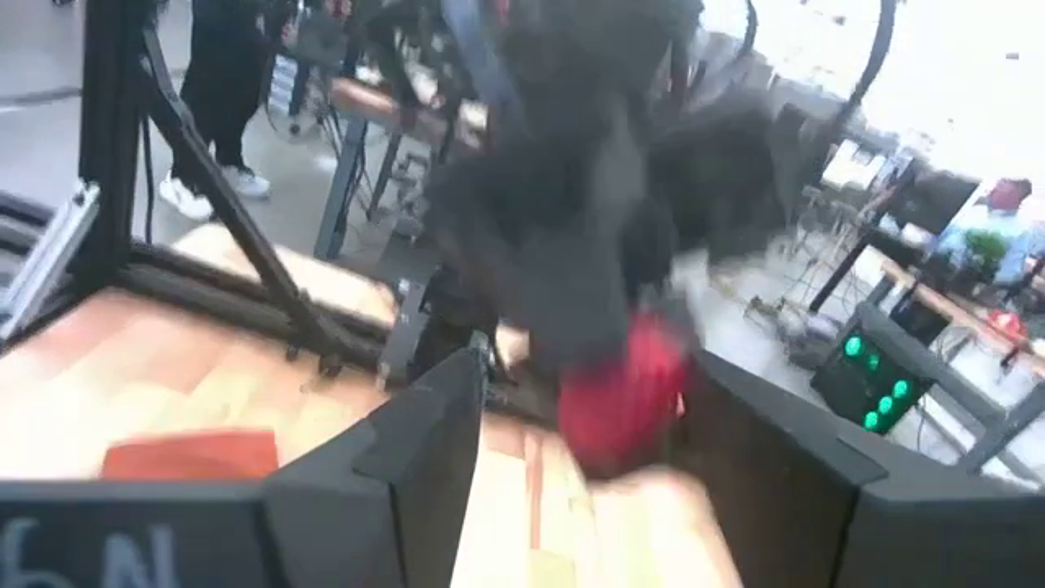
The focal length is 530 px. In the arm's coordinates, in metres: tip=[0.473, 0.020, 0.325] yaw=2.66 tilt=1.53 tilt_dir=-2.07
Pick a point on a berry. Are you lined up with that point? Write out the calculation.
Berry: pixel (629, 392)
Spot straight below the gripper: (574, 381)
Offset right in the picture ≈ 0.008 m
Offset up in the picture ≈ -0.007 m
Picture right, in the arm's axes = (cos(yaw), sin(yaw)) = (cos(2.66), sin(2.66)) = (-0.886, 0.463)
Picture up, in the arm's axes = (-sin(yaw), cos(yaw)) = (-0.463, -0.886)
Move = offset right * picture right + offset up * picture up = 0.008 * (-0.886, 0.463) + (-0.007) * (-0.463, -0.886) = (-0.004, 0.010) m
New position = tip + move = (0.473, 0.020) + (-0.004, 0.010) = (0.469, 0.030) m
Distance to move = sqrt((-0.004)^2 + 0.010^2) = 0.011 m
Lined up (within 0.02 m)? 0.011 < 0.02, so yes
